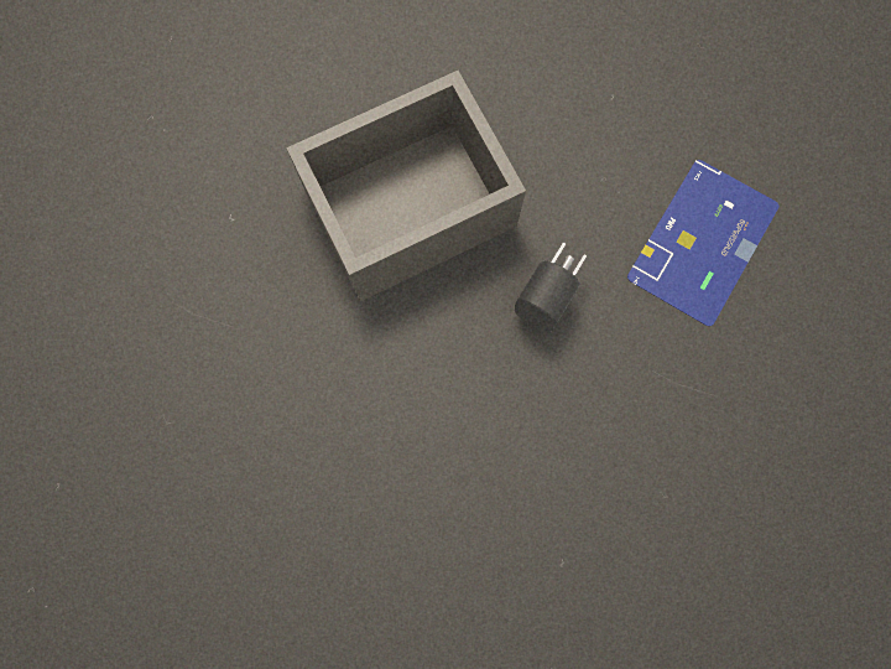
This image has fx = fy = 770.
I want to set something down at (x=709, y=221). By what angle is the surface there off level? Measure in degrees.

0

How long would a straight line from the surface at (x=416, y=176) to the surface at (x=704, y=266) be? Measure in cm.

17

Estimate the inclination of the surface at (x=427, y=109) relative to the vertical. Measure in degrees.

0

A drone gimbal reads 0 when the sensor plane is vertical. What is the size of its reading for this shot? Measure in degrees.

77

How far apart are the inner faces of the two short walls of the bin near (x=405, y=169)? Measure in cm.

9

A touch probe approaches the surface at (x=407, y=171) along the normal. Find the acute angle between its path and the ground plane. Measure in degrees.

90

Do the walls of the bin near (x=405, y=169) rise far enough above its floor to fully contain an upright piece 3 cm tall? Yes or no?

yes

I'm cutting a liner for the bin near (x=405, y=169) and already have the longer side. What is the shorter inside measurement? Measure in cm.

6

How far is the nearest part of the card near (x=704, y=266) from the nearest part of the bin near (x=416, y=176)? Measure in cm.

7

